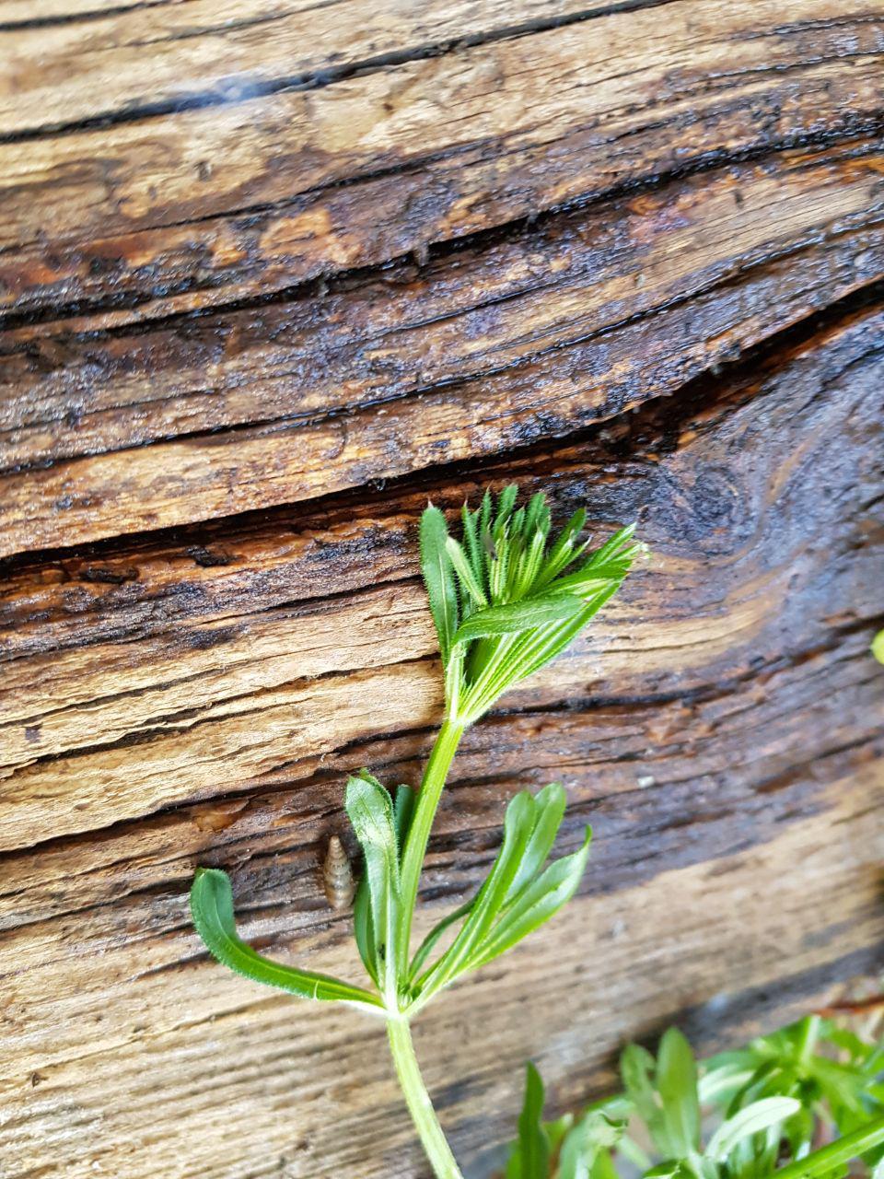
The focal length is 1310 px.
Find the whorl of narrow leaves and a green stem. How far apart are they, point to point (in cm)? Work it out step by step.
Whorl of narrow leaves: pixel (510, 592), depth ≈ 13.1 cm
Green stem: pixel (424, 829), depth ≈ 13.4 cm
Gap across the image ≈ 2.6 cm
Depth gap = 13.4 - 13.1 = 0.3 cm
Distance = √(gap across the image² + depth gap²) = √(2.6² + 0.3²) = 2.6 cm
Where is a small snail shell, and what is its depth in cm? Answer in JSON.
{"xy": [337, 876], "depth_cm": 14.2}
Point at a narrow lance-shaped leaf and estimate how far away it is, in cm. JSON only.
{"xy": [378, 867], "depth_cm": 13.1}
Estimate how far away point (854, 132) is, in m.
0.142
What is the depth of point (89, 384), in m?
0.133
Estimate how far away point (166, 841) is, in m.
0.139
